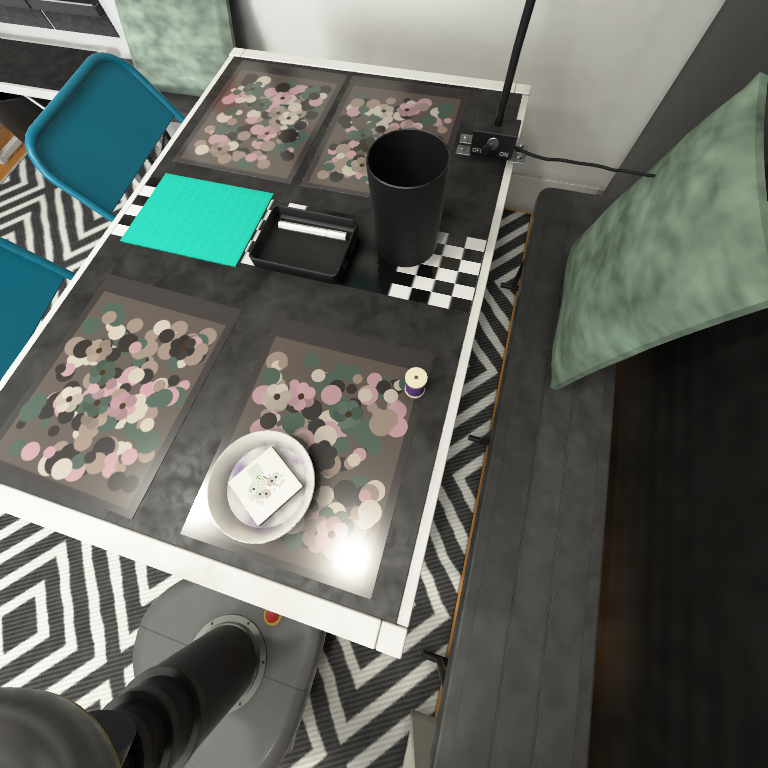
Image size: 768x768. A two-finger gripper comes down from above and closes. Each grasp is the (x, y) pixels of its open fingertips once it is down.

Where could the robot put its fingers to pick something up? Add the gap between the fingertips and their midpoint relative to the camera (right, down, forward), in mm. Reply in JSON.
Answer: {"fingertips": [[398, 382], [432, 387]], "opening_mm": 51, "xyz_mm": [48, 2, 519]}

